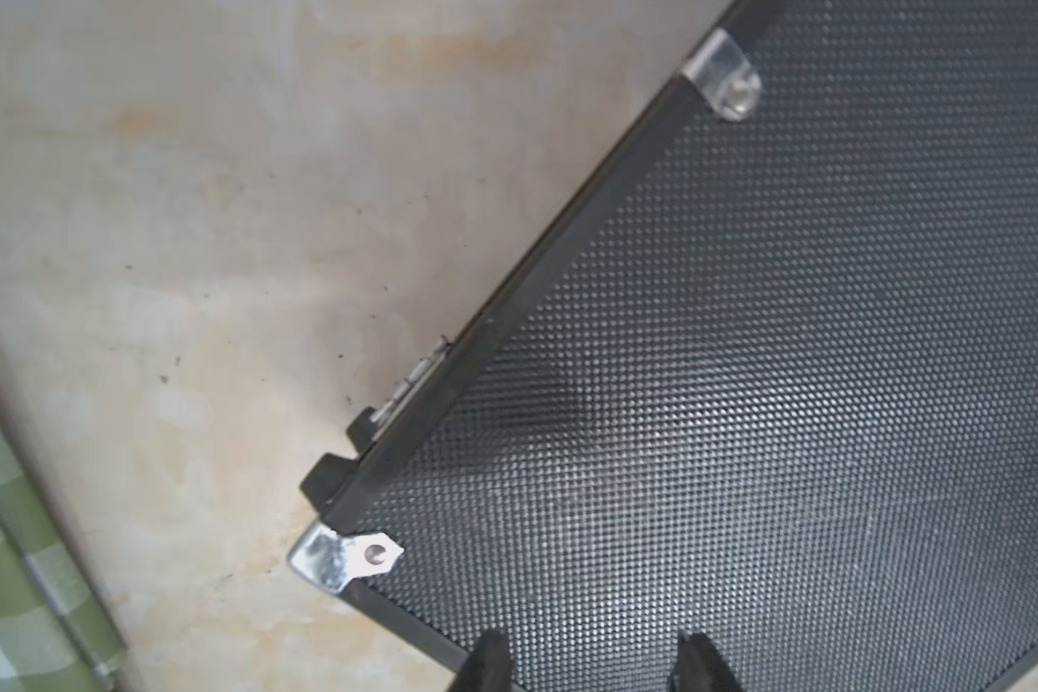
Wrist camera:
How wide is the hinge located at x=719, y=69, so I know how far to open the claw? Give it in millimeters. I'd estimate 11 mm.
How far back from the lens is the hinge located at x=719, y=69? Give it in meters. I'd say 0.103 m.
